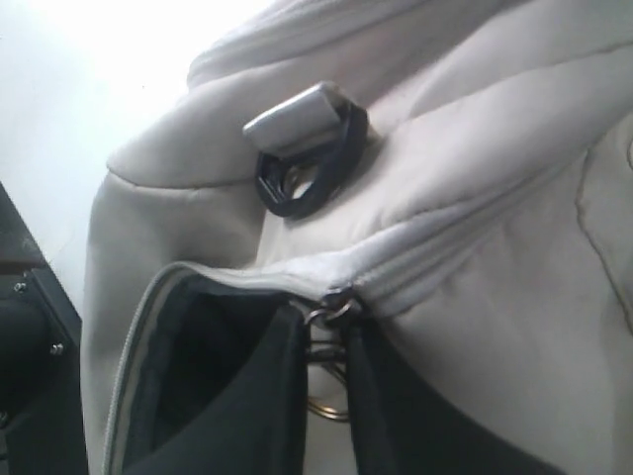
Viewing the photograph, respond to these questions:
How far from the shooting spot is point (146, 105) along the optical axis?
44.5 centimetres

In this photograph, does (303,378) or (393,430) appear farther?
(303,378)

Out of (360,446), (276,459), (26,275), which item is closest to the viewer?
(276,459)

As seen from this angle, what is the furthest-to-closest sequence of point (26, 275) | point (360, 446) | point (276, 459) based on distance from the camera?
point (26, 275) > point (360, 446) > point (276, 459)

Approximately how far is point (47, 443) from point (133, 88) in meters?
0.31

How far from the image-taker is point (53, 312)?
407mm

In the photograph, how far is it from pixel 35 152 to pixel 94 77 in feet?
0.32

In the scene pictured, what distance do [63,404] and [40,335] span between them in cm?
5.8

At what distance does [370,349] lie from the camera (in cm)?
9.4

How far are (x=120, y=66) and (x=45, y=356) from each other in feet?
0.88

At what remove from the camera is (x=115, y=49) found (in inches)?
18.89

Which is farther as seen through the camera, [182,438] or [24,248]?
[24,248]

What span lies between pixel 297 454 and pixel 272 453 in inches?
1.35

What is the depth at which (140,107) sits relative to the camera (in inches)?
17.61

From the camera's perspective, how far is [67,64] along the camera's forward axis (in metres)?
0.51

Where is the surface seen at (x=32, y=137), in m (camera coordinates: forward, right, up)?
(0.501, -0.288, 0.082)

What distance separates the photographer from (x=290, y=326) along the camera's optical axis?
10.6cm

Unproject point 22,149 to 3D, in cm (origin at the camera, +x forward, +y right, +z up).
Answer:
(50.2, -29.9, 6.9)

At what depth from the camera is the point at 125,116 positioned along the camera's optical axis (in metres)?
0.45

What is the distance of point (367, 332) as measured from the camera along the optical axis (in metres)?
0.10

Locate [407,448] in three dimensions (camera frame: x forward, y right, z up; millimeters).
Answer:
(63, 12, -30)

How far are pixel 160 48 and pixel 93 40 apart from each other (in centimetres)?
9.5
